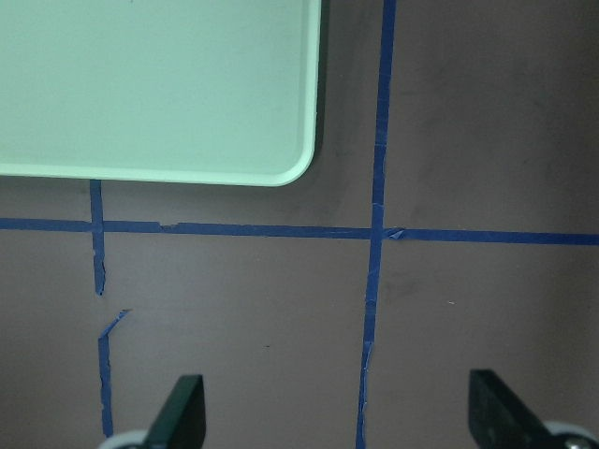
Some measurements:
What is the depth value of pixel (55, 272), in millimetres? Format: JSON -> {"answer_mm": 388}
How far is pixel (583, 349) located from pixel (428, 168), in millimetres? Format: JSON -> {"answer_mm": 228}
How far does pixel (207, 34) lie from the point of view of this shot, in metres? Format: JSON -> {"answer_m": 0.347}
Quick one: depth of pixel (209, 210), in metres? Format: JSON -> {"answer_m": 0.377}
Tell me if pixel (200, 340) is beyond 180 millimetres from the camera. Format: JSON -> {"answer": true}
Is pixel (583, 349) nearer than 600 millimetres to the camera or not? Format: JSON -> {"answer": true}
